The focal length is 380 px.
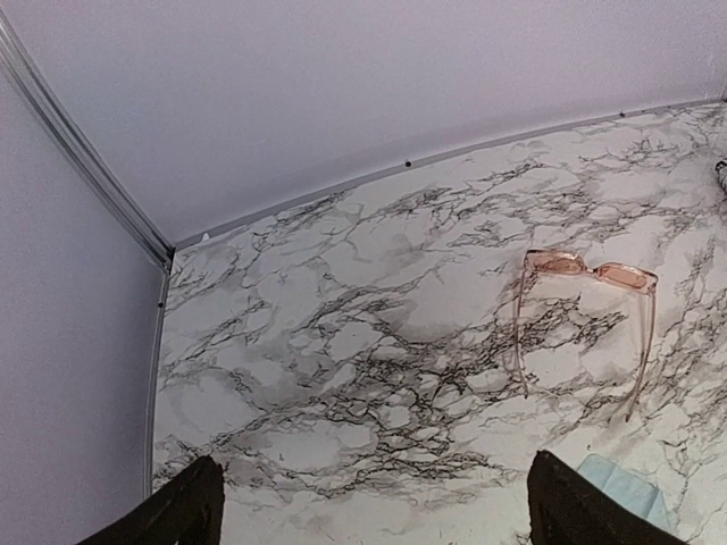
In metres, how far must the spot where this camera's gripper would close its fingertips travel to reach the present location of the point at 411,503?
0.245

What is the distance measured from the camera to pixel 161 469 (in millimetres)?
357

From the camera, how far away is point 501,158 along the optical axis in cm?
51.6

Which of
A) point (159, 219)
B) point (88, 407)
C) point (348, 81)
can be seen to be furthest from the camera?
point (159, 219)

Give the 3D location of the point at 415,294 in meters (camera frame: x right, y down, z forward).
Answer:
(0.049, 0.016, 0.417)

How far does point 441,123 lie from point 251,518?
1.840 feet

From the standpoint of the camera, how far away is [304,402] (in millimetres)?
372

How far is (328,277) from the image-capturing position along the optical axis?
0.460 m

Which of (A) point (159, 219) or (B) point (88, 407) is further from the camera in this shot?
(A) point (159, 219)

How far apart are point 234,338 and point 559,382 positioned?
362 mm

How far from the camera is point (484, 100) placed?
512 mm

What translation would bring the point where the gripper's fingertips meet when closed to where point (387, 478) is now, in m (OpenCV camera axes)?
(0.014, 0.123, 0.217)

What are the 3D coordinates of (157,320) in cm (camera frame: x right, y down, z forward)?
(-33.9, 6.4, 54.4)

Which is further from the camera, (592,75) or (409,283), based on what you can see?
(592,75)

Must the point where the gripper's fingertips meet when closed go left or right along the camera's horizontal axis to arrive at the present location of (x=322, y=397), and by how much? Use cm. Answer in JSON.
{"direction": "left", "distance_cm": 5.0}

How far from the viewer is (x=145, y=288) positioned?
0.550 meters

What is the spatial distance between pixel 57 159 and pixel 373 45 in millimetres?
464

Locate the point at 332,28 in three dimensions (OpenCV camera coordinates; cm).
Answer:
(-4.7, -30.9, 40.2)

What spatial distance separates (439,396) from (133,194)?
0.530m

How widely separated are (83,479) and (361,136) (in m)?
0.570

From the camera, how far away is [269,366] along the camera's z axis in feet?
1.336

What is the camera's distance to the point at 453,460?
0.305 m

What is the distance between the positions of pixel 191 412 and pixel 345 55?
18.70 inches

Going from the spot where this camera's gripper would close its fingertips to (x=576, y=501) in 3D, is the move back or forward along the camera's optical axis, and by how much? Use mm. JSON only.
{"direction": "back", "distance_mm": 28}

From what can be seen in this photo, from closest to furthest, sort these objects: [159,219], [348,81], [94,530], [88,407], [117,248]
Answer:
[94,530] → [88,407] → [348,81] → [117,248] → [159,219]

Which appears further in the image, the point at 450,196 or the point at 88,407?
the point at 450,196

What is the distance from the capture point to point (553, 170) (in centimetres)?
47.9
